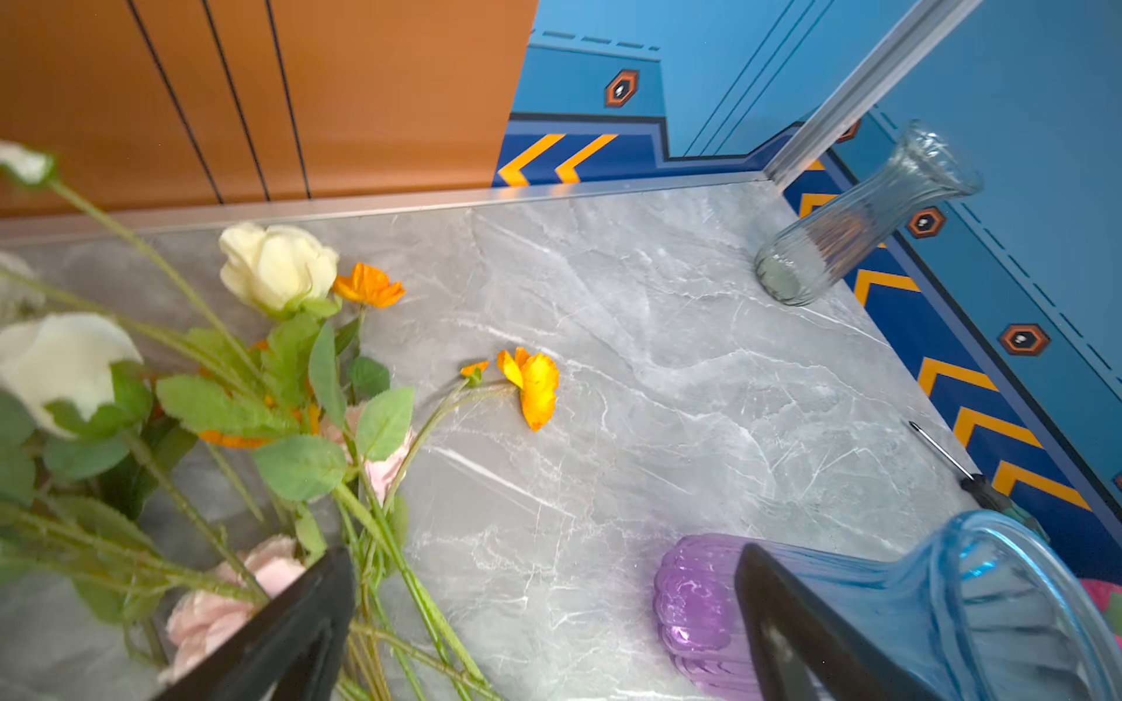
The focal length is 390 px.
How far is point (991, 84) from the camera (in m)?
0.525
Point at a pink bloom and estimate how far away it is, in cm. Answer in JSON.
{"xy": [208, 617], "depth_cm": 20.4}
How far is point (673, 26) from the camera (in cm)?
41.6
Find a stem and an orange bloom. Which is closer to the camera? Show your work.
Stem: pixel (216, 454), depth ≈ 26.3 cm
Orange bloom: pixel (532, 371), depth ≈ 35.1 cm
Comparison: 26.3 < 35.1
Answer: stem
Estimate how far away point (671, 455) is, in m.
0.396
